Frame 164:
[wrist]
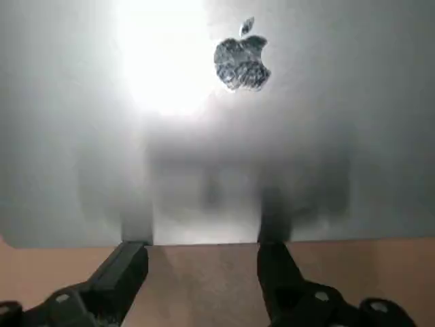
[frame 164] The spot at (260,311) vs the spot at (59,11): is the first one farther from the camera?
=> yes
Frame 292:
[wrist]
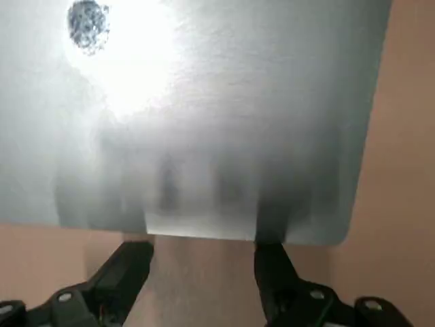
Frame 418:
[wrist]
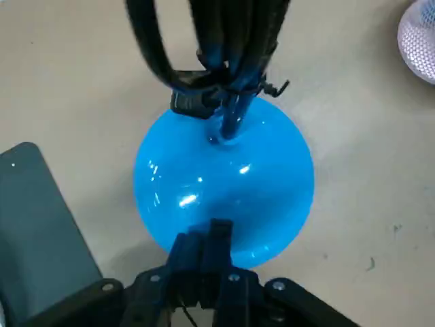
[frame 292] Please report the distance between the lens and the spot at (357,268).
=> 15.4 centimeters
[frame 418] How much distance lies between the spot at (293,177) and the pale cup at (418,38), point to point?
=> 14.8 centimeters
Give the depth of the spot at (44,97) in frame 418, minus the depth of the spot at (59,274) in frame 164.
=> 4.0 centimeters
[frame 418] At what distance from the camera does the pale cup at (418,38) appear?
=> 20.5 centimeters
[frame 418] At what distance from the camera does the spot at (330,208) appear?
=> 20.9 centimeters
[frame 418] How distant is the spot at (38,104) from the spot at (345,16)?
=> 26.7 centimeters
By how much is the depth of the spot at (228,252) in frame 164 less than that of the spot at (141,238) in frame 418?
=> 4.1 centimeters
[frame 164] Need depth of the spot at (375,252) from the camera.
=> 16.1 centimeters
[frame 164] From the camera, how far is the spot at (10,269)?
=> 17.8 centimeters
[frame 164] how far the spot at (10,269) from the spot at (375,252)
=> 24.0 centimeters
